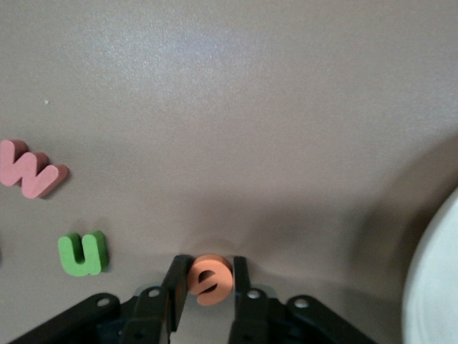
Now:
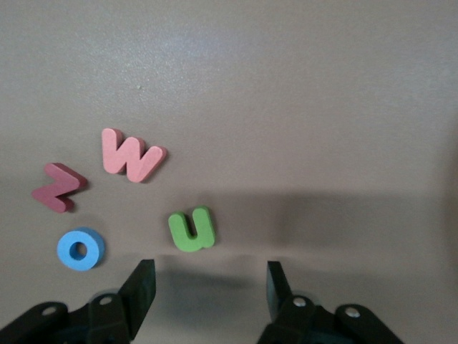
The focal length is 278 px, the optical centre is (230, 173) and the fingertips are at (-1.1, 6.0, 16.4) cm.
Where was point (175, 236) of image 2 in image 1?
[63, 259]
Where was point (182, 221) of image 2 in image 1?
[71, 245]
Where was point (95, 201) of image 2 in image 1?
out of view
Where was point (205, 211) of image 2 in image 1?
[94, 238]
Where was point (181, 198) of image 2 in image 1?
[78, 218]
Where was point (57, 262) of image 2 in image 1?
out of view
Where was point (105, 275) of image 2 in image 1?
out of view
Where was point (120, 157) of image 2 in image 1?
[16, 171]
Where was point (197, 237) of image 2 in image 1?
[85, 263]
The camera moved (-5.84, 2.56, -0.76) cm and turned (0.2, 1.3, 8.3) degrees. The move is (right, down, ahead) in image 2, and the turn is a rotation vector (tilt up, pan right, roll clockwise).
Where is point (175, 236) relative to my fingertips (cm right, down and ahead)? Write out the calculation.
Match in image 1: (63, 259)
Lens distortion: small
Without the rotation = (63, 259) rotated by (-0.2, -1.3, -8.3) degrees = (69, 285)
Parallax in x = 69 - 175 = -106 px
Pixels from centre = 69 - 230 = -161 px
Depth = (focal length × move right - pixels from centre × move ahead) / parallax = (278 × (-5.84) - (-161) × (-0.76)) / (-106) = (-1623.52 - 122.36) / (-106) = -1745.88 / (-106) = 16.5 cm
Right of the camera = (x - centre x) × depth / focal length = (175 - 230) × 16.5 / 278 = -3.3 cm
Down from the camera = (y - centre y) × depth / focal length = (236 - 173) × 16.5 / 278 = 3.7 cm
Offset = (right, down, depth) - fingertips = (-3.3, 3.7, 16.5) - (-1.1, 6.0, 16.4) = (-2.2, -2.3, 0.1) cm
Between the fingers? no
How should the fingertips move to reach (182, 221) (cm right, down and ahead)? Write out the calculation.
Match in image 1: (71, 245)
Lens distortion: small
Without the rotation = (71, 245) rotated by (-0.2, -1.3, -8.3) degrees = (75, 270)
Parallax in x = 75 - 182 = -107 px
Pixels from centre = 75 - 230 = -155 px
Depth = (focal length × move right - pixels from centre × move ahead) / parallax = (278 × (-5.84) - (-155) × (-0.76)) / (-107) = (-1623.52 - 117.8) / (-107) = -1741.32 / (-107) = 16.3 cm
Right of the camera = (x - centre x) × depth / focal length = (182 - 230) × 16.3 / 278 = -2.8 cm
Down from the camera = (y - centre y) × depth / focal length = (221 - 173) × 16.3 / 278 = 2.8 cm
Offset = (right, down, depth) - fingertips = (-2.8, 2.8, 16.3) - (-1.1, 6.0, 16.4) = (-1.7, -3.2, -0.1) cm
Between the fingers? no
